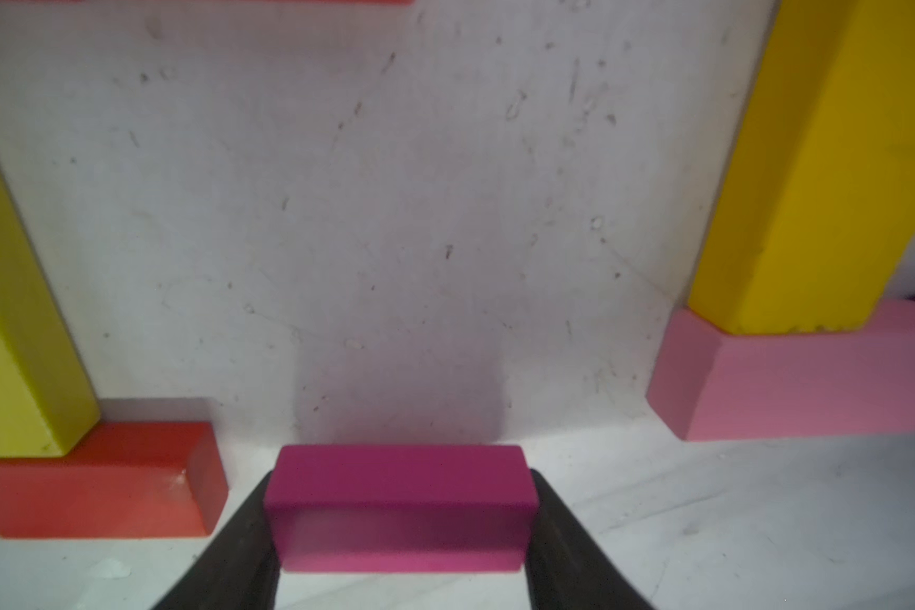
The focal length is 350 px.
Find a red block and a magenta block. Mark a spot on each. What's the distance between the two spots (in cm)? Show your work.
Red block: pixel (89, 479), depth ≈ 9.2 cm
Magenta block: pixel (398, 506), depth ≈ 7.8 cm
Gap across the image ≈ 8.1 cm
Depth gap = 9.2 - 7.8 = 1.4 cm
Straight-line distance = √(gap across the image² + depth gap²) = √(8.1² + 1.4²) = 8.2 cm
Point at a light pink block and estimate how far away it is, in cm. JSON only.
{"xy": [793, 378], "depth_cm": 8.2}
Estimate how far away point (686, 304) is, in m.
0.091
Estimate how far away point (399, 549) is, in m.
0.083
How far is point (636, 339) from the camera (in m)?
0.095
